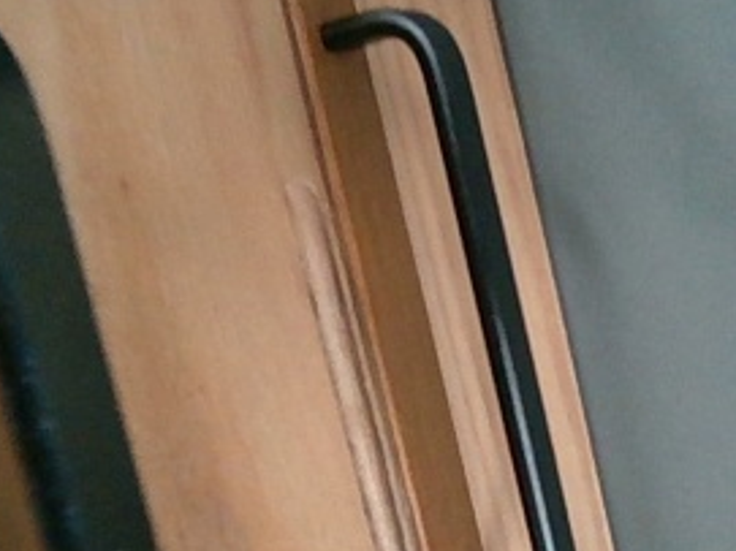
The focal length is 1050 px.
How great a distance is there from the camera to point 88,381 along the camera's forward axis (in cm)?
13.8

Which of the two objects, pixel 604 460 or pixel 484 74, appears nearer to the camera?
pixel 484 74

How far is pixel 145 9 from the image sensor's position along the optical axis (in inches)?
8.26

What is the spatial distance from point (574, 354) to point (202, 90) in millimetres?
218

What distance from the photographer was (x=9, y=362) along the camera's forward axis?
13.0 centimetres

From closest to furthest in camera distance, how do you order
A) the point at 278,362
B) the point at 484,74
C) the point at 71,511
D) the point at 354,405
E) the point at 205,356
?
the point at 71,511 < the point at 205,356 < the point at 278,362 < the point at 354,405 < the point at 484,74

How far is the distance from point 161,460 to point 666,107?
23.8 cm

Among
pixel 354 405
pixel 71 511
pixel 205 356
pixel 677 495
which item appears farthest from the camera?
pixel 677 495

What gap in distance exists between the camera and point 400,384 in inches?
10.51

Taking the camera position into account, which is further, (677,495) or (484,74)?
(677,495)

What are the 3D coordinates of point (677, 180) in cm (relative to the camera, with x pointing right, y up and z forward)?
(10.8, 3.3, 36.2)

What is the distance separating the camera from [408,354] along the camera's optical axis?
0.895ft

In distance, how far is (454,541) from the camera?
0.914 feet

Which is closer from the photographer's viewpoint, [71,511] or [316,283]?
[71,511]

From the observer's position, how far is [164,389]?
19.6 cm

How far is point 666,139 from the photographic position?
1.186ft

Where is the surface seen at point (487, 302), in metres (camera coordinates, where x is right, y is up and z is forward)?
(0.030, -0.007, 0.258)

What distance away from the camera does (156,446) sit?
0.626 feet

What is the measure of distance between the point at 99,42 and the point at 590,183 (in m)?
0.224

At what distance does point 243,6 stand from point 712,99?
18.4 cm

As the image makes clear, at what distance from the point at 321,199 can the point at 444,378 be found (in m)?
0.066

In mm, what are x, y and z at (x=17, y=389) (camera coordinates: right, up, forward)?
(-43, -14, 130)
